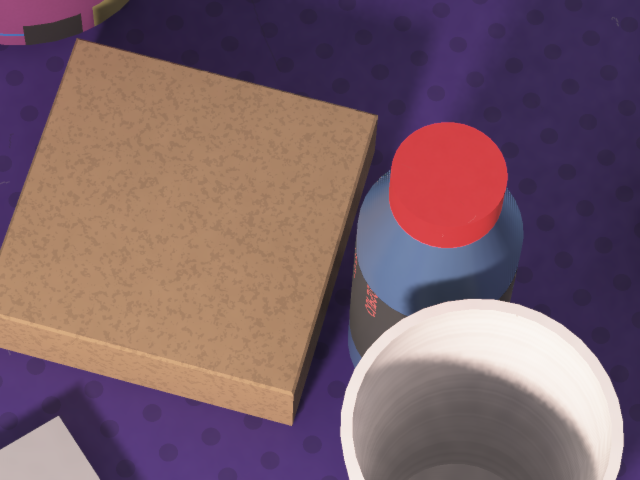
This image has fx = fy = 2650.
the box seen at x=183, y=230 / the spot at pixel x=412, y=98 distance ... 3.7 inches
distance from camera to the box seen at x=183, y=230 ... 30.3 inches
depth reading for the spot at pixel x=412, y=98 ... 32.2 inches
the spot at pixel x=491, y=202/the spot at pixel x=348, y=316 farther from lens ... the spot at pixel x=348, y=316
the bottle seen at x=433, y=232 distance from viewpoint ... 26.8 inches
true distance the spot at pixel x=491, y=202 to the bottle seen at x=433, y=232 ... 0.7 inches
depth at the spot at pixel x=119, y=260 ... 30.1 inches
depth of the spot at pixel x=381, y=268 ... 27.8 inches
